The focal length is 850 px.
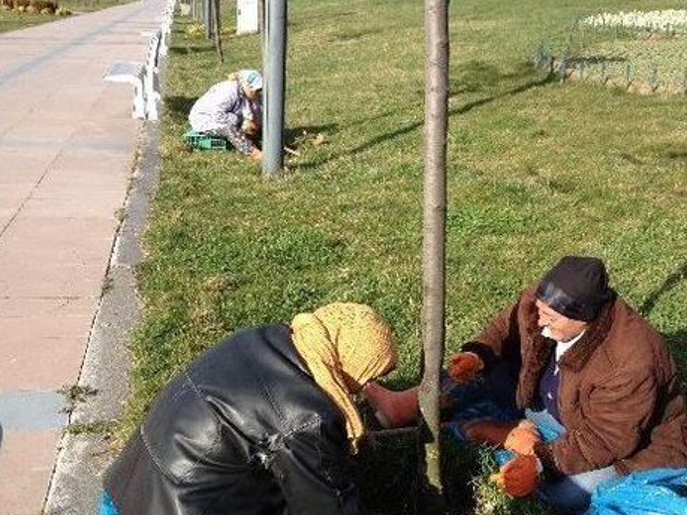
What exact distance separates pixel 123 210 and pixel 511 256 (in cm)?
310

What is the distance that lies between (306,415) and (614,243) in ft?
13.2

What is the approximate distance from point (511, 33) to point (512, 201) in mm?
11238

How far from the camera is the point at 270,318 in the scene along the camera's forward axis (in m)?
4.61

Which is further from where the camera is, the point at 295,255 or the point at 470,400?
the point at 295,255

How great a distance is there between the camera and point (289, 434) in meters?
2.29

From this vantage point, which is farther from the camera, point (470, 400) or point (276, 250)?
point (276, 250)

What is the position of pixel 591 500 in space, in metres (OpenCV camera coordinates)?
(0.90, 0.89, 3.05)

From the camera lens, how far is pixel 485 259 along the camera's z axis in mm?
5519

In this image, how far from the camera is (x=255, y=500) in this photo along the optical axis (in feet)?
7.91

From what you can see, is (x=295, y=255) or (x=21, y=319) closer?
(x=21, y=319)

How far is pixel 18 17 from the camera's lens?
111 ft

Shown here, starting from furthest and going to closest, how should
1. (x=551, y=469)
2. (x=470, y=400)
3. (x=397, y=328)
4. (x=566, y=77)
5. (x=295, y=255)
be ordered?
(x=566, y=77) > (x=295, y=255) > (x=397, y=328) > (x=470, y=400) > (x=551, y=469)

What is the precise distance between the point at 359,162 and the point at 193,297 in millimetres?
3651

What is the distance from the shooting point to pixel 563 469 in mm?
3126

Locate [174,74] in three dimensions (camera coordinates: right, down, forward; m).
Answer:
(-2.99, -3.24, 15.11)

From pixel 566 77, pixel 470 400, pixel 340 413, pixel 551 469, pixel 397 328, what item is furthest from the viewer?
pixel 566 77

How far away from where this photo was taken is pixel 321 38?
2093 cm

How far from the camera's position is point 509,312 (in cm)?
378

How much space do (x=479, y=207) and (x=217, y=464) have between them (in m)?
4.59

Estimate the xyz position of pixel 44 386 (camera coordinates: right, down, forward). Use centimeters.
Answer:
(-139, 60, 390)

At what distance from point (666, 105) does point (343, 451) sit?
8773 millimetres

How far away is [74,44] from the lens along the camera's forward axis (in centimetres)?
2221
